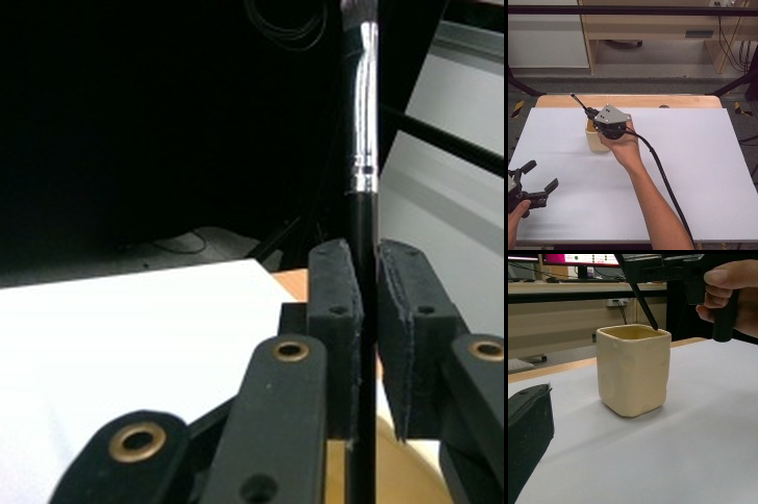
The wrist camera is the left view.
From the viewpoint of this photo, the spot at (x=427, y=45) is 4 feet away.
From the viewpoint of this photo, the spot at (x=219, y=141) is 4 feet away.
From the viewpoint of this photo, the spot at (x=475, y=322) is 4 feet away.
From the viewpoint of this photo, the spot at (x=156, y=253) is 5 feet away.
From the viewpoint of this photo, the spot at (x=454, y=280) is 5 feet away.
